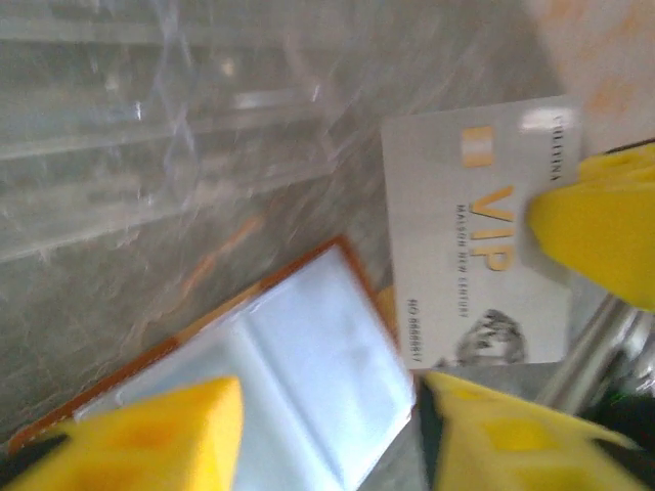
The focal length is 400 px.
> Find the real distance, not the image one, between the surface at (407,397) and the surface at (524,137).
Approximately 157 millimeters.
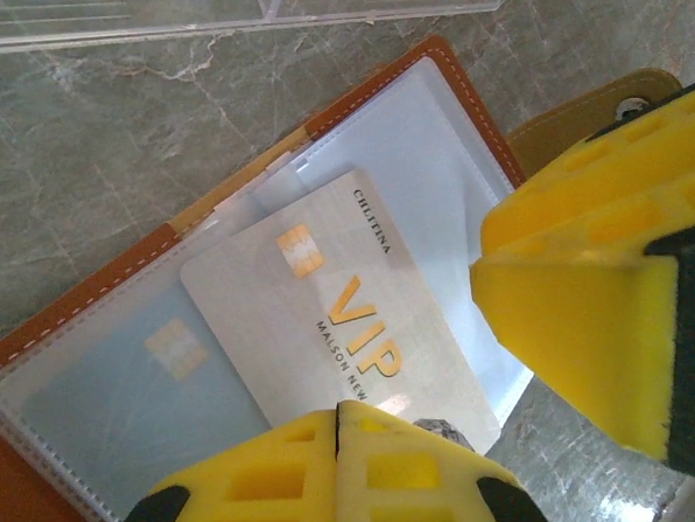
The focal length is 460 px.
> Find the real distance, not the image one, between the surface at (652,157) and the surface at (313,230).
Approximately 73 millimeters.
